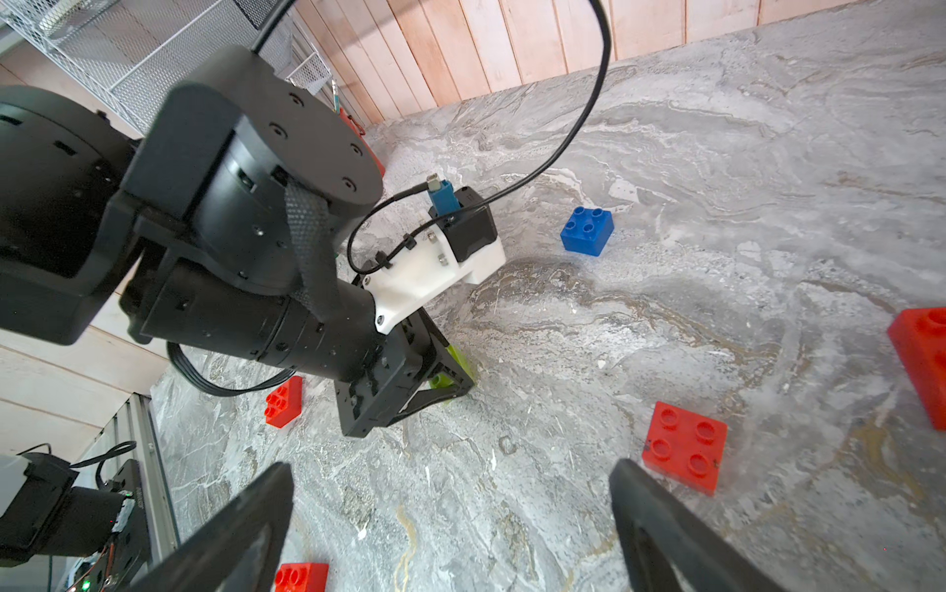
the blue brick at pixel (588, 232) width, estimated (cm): 3.7
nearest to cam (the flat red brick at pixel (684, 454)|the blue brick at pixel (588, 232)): flat red brick
